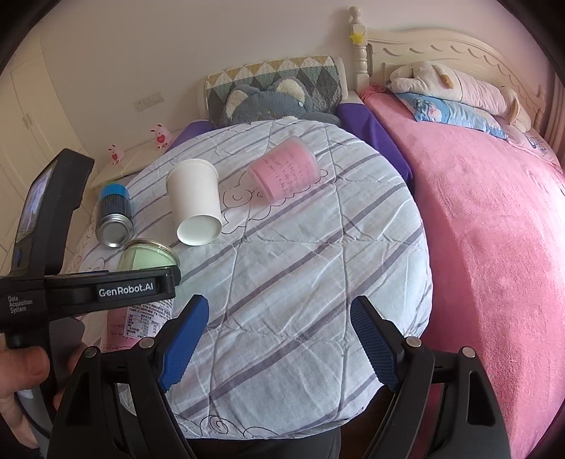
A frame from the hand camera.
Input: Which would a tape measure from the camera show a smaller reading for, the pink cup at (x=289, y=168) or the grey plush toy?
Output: the pink cup
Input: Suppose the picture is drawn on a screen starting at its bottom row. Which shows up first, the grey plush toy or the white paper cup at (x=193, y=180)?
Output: the white paper cup
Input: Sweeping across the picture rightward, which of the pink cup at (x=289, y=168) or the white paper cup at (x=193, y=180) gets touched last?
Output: the pink cup
